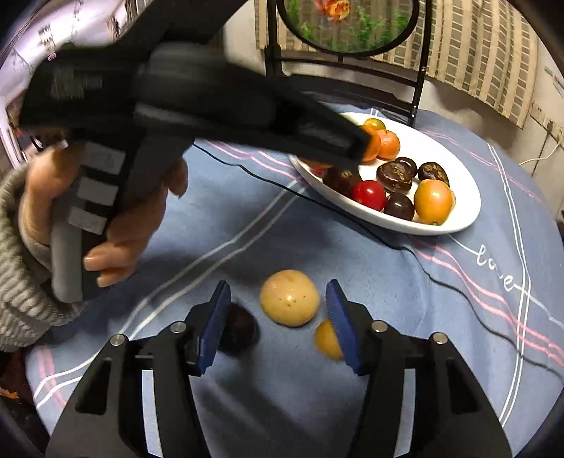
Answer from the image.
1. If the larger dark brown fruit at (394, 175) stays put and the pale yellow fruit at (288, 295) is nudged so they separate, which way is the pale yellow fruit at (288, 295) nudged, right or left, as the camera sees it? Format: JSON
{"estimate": "left"}
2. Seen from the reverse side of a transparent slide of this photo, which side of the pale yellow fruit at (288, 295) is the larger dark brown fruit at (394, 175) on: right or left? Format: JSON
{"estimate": "left"}
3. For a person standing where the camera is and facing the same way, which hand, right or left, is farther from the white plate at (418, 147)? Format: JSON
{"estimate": "left"}
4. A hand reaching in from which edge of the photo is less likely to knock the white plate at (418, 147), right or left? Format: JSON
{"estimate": "left"}
